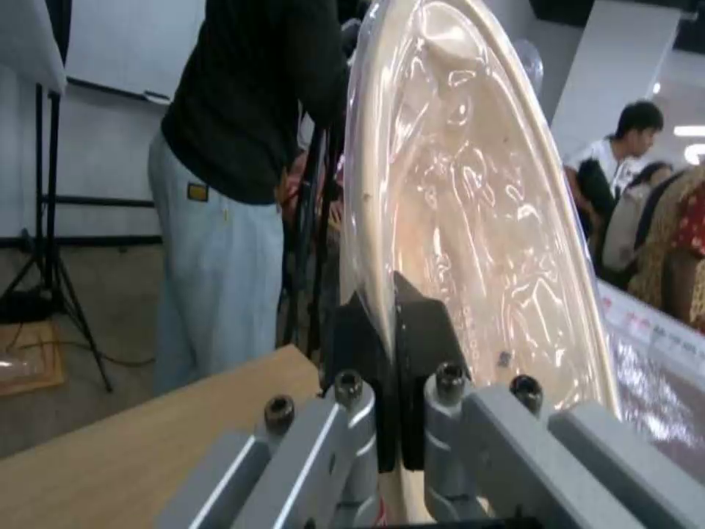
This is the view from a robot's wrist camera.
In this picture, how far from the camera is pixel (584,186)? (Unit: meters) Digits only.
2.288
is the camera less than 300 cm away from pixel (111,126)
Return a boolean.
true
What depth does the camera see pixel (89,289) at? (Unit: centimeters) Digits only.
202.6
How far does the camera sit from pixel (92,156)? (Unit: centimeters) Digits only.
203.0
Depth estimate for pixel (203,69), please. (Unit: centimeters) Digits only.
75.7
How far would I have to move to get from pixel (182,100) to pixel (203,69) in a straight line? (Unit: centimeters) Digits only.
7.7
